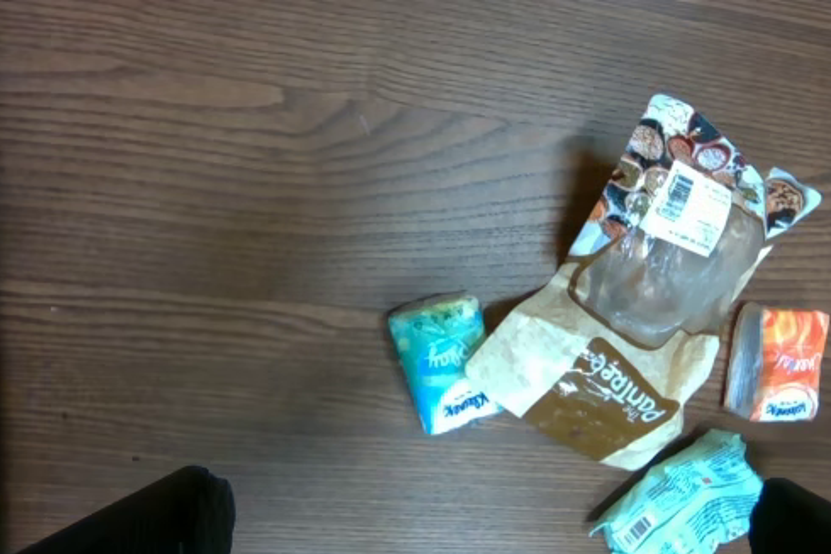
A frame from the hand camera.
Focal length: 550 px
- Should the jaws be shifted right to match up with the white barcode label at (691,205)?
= yes
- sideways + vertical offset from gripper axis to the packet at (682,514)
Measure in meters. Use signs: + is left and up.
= [-0.128, -0.208]
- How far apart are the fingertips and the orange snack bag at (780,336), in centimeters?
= 31.8
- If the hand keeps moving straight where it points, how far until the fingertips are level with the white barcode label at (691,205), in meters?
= 0.218
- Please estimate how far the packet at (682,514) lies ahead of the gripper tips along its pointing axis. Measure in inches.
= 7.6
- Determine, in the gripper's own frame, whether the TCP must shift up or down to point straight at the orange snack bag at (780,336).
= down
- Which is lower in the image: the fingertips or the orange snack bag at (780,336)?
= the fingertips
